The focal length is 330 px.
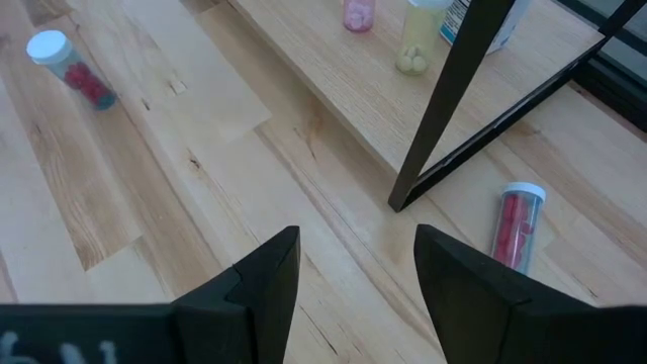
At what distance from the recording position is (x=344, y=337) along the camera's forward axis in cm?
20.6

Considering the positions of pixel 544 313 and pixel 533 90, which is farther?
pixel 533 90

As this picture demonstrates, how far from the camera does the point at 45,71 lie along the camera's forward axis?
0.30m

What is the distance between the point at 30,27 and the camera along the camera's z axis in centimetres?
32.2

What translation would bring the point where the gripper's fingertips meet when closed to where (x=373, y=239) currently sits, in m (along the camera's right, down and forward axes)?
(0.022, 0.020, 0.122)

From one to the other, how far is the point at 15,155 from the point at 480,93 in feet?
1.20

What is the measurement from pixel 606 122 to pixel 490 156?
0.343 ft

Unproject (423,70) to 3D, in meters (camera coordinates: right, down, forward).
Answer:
(0.066, -0.079, 0.227)

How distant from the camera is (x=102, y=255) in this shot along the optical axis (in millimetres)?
230

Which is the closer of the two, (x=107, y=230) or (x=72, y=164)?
(x=107, y=230)

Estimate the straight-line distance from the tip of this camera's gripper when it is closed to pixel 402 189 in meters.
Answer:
0.10

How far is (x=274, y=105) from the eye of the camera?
27.9 centimetres

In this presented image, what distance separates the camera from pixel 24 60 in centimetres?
30.6

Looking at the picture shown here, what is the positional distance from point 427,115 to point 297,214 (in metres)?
0.13

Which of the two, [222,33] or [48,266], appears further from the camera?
[222,33]

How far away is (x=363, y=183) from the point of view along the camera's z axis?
24.8 centimetres

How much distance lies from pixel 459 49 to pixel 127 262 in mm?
241

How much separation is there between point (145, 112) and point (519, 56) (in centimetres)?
30.0

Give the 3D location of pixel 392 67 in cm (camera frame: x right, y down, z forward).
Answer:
(4.7, -8.4, 23.4)

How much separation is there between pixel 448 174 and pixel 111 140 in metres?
0.27

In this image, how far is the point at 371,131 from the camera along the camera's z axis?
0.21 m

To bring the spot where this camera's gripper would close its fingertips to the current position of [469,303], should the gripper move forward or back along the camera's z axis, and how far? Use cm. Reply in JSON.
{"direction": "back", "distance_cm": 3.8}

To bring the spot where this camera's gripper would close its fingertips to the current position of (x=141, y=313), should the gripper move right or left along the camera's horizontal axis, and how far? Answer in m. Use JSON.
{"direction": "left", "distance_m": 0.031}

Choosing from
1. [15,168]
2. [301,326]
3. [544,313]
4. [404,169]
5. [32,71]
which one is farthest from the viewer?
[32,71]

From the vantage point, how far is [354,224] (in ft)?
0.77

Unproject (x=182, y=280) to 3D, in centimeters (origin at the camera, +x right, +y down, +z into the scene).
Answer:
(-9.9, 6.6, 22.2)

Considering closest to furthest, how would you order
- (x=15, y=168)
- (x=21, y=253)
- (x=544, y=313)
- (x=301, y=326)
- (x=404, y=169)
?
(x=544, y=313) → (x=404, y=169) → (x=301, y=326) → (x=21, y=253) → (x=15, y=168)
